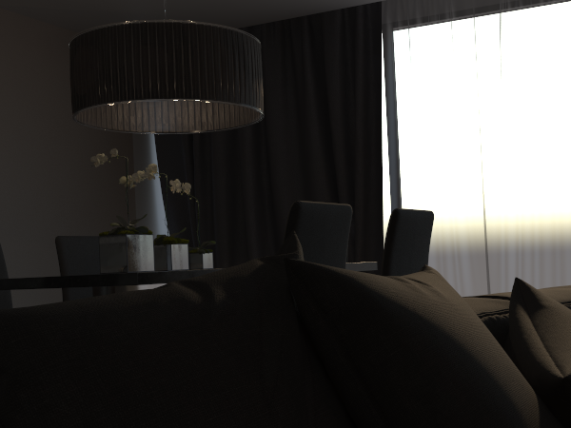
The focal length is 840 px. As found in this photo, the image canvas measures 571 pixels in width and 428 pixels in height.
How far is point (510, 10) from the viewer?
5669 mm

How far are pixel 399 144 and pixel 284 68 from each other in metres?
1.04

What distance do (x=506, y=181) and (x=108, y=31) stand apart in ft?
10.4

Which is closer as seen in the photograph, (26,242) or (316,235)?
(316,235)

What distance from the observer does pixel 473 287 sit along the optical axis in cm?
572

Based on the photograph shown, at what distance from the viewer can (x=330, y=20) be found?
6.04 meters

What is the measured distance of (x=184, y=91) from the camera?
3268mm

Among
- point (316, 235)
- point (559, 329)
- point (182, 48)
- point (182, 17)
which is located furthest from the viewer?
point (182, 17)

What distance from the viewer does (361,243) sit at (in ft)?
19.4

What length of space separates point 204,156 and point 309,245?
3.97 meters

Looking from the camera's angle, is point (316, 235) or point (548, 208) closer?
point (316, 235)

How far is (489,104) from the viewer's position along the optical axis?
5692 millimetres

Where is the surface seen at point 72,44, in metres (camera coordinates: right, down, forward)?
(-0.85, -0.68, 3.47)

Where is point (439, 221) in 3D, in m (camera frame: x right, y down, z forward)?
(1.08, 0.05, 5.85)

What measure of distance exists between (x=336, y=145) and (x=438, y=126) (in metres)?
0.74

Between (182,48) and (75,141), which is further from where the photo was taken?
(75,141)

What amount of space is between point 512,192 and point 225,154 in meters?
2.19

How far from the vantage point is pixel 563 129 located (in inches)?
215

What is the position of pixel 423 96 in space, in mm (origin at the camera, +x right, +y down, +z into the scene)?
(979, -836, 5932)

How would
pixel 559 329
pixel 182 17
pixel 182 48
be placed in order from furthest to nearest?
pixel 182 17 → pixel 182 48 → pixel 559 329

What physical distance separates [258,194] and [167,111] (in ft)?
9.25

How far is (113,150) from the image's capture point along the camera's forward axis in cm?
343

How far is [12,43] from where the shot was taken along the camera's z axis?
5643 mm
